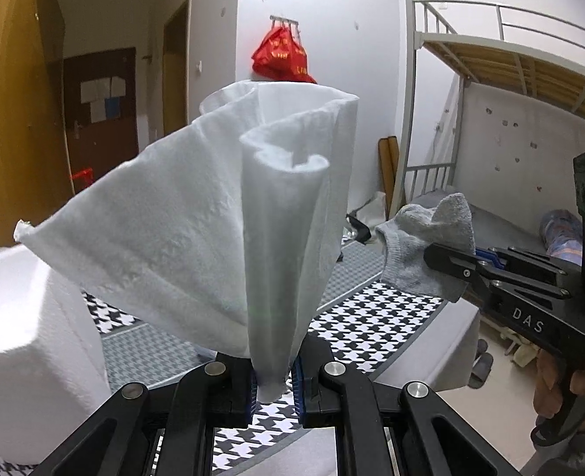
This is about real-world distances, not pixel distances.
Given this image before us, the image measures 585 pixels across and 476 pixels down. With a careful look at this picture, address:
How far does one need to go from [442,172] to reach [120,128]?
3.757m

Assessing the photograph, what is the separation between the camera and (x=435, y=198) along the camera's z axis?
5.233ft

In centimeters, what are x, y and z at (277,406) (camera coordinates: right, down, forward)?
(-1.2, 17.5, 24.4)

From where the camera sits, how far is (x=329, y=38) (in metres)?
1.459

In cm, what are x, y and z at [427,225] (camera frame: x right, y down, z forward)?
(10.1, -1.0, 18.6)

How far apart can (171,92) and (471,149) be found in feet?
9.185

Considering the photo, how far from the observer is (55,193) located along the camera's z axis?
5.879ft

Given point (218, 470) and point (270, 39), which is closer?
point (218, 470)

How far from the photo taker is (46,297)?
0.132 m

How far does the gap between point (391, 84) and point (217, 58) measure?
4.995 feet

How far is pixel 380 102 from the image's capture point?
201.3 centimetres

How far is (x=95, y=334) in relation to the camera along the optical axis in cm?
24.7

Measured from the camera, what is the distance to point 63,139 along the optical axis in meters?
2.317

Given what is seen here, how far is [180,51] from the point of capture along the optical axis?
2.075 metres

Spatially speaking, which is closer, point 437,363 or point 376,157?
point 437,363

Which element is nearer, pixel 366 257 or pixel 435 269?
pixel 435 269

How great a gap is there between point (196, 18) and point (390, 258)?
2.136 meters

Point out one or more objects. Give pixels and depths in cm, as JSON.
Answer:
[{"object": "sock", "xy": [408, 254], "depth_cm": 19.2}, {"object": "white tissue", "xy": [201, 226], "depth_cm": 6.0}]
